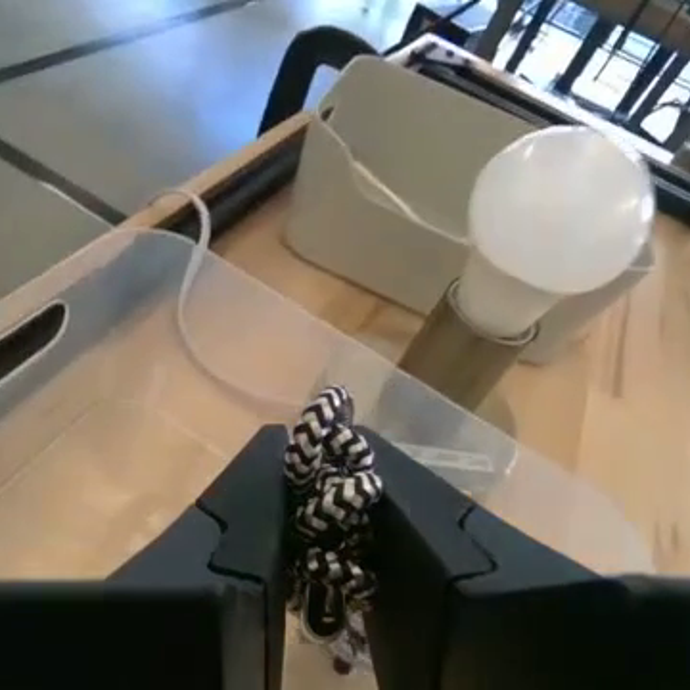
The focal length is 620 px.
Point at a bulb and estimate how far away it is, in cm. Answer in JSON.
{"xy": [560, 200], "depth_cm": 19.5}
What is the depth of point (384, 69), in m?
0.41
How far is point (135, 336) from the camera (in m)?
0.29
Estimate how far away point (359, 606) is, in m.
0.09
